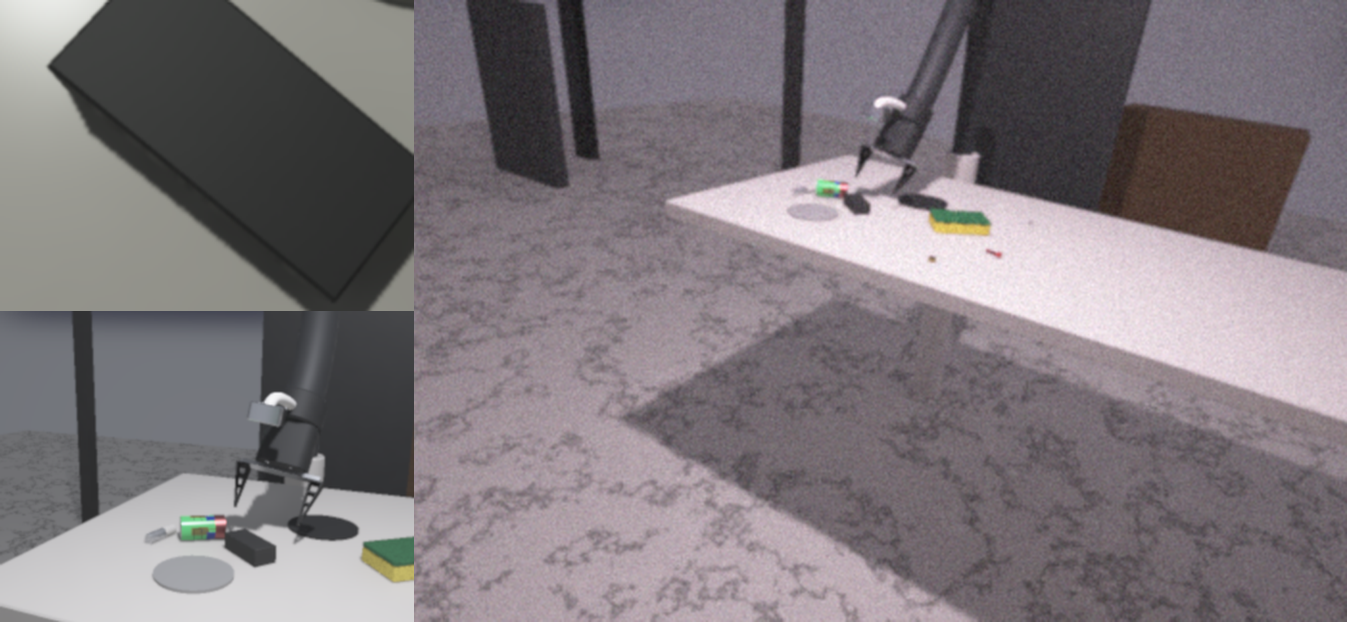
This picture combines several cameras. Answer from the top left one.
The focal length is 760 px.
depth of the point at (68,8)
Use mm. No need to be exact. Answer: roughly 168 mm
Estimate the camera's range to the block located at (242,123). Use mm. No need to be exact. Answer: roughly 142 mm
What depth would a depth sensor at the camera report for the point at (12,16)? Use mm. No need to be exact. Answer: roughly 168 mm
Find the distance between the point at (68,8) and the block located at (242,123). Use mm. No need to be exact. Answer: roughly 51 mm
